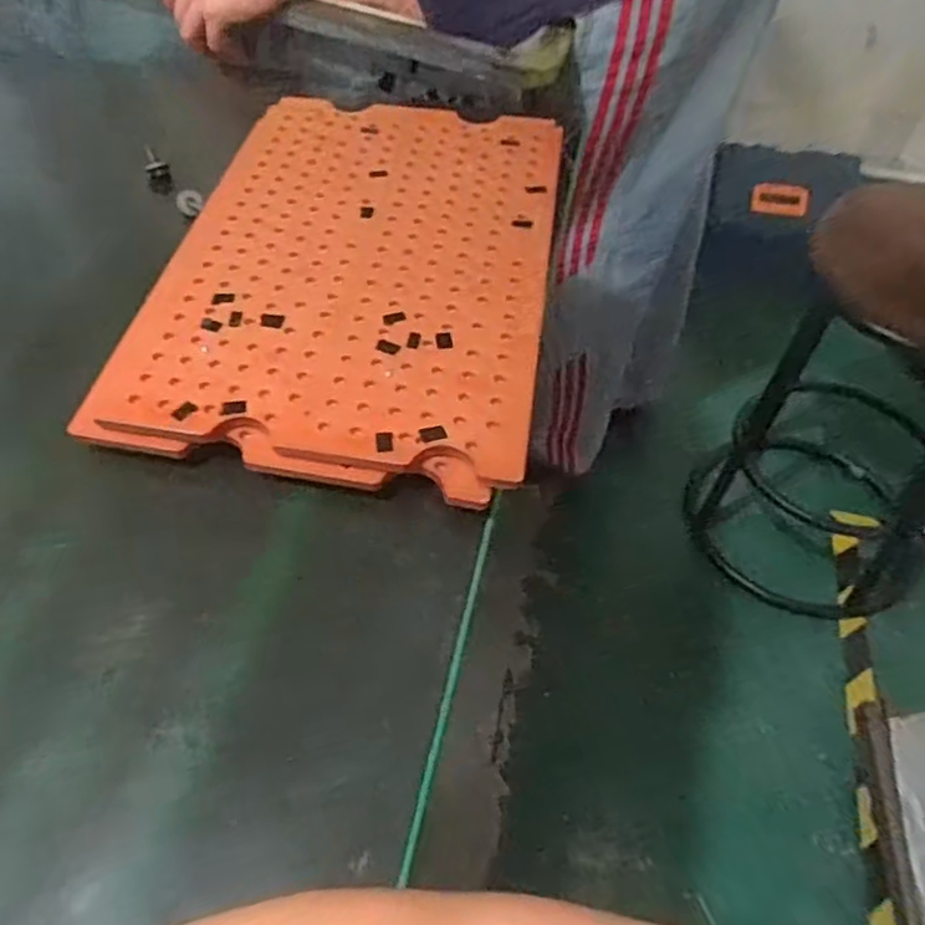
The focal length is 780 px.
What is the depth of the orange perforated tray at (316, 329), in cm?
56.8
